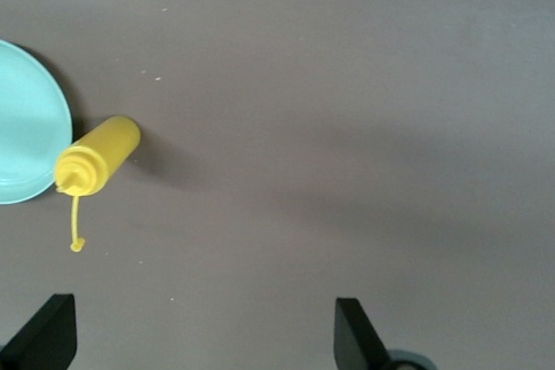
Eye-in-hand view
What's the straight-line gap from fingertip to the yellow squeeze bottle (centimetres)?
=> 25.6 cm.
